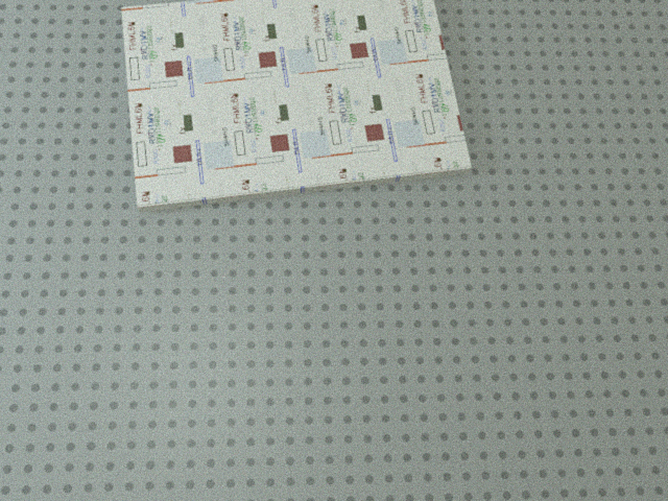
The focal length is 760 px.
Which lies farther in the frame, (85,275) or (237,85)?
(237,85)

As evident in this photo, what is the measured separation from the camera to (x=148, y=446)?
464 millimetres

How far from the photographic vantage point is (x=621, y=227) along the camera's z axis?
529 millimetres

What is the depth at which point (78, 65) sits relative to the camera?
0.54m

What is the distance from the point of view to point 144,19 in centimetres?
54.7

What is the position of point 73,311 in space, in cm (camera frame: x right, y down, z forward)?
(-16.6, 3.9, 48.7)

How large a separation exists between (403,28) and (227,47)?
129mm

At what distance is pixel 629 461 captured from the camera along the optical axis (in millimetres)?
478

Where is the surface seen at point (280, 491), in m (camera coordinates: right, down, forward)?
(-0.032, 0.145, 0.460)

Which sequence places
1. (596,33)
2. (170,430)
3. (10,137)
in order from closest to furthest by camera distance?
1. (170,430)
2. (10,137)
3. (596,33)

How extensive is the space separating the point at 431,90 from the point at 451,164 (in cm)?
5.9

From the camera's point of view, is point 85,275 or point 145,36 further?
point 145,36

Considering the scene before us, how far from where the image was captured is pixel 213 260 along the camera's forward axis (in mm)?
503

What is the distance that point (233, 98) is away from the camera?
1.742 ft

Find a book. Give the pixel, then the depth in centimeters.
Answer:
(286, 98), 53.3 centimeters

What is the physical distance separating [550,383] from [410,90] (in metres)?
0.22

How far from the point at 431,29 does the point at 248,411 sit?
0.30 m

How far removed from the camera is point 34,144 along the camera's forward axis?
52.2cm
